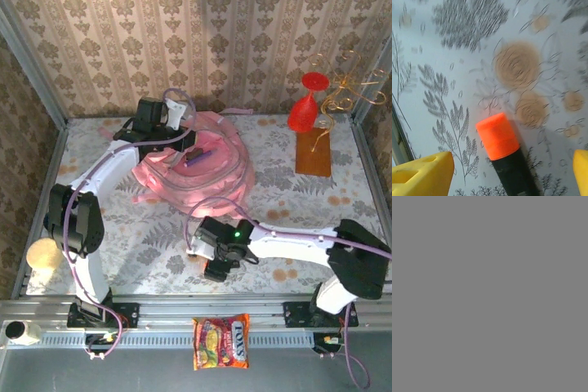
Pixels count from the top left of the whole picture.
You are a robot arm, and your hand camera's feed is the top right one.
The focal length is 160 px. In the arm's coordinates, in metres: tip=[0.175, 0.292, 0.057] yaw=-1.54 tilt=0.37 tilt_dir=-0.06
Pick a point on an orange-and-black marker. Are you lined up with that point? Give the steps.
Orange-and-black marker: pixel (502, 153)
Spot straight below the gripper: (511, 139)
Offset right in the image ~ -0.007 m
Offset up in the image ~ -0.010 m
Image right, in the arm's axes = (cos(yaw), sin(yaw)) = (cos(-1.54), sin(-1.54)) = (0.031, -1.000)
Image up, in the arm's axes = (-sin(yaw), cos(yaw)) = (1.000, 0.031)
Move = offset right * image right + offset up * image up = -0.007 * (0.031, -1.000) + (-0.010) * (1.000, 0.031) = (-0.010, 0.007) m
Target = tip + move = (0.175, 0.292) + (-0.010, 0.007) = (0.165, 0.299) m
Length of the move = sqrt((-0.010)**2 + 0.007**2) = 0.012 m
Lined up (within 0.02 m)? 0.012 < 0.02, so yes
